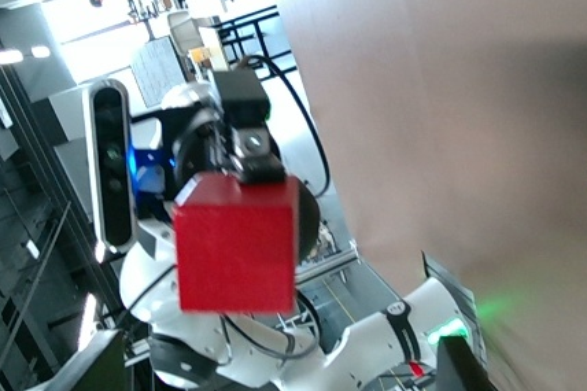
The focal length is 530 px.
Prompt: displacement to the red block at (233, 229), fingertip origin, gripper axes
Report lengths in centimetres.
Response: Left: 2.2 centimetres; up: 2.6 centimetres; forward: 4.0 centimetres.

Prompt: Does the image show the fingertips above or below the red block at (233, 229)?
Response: Below.

